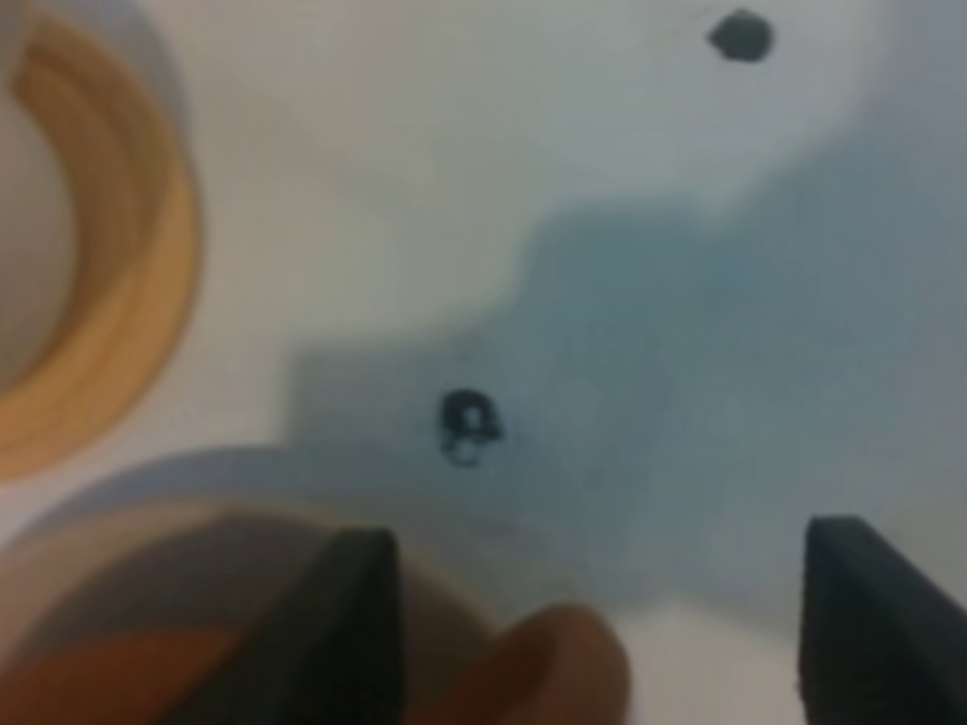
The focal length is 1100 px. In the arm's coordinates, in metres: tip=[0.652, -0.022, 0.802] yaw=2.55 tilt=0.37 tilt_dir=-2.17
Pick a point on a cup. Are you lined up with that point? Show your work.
Cup: at (27, 237)
Where the gripper would land: (564, 490)
Offset right in the picture ≈ -0.069 m
Offset up in the picture ≈ 0.036 m
Picture right, in the arm's axes = (cos(yaw), sin(yaw)) = (cos(2.55), sin(2.55)) = (-0.830, 0.558)
Picture up, in the arm's axes = (-sin(yaw), cos(yaw)) = (-0.558, -0.830)
Move = offset right × picture right + offset up × picture up = -0.069 × (-0.830, 0.558) + 0.036 × (-0.558, -0.830) = (0.037, -0.068) m
Target = tip + move = (0.652, -0.022) + (0.037, -0.068) = (0.689, -0.090) m
Distance to move = √(0.037² + (-0.068)²) = 0.077 m
Lined up (within 0.02 m)? 0.077 ≥ 0.02, so no
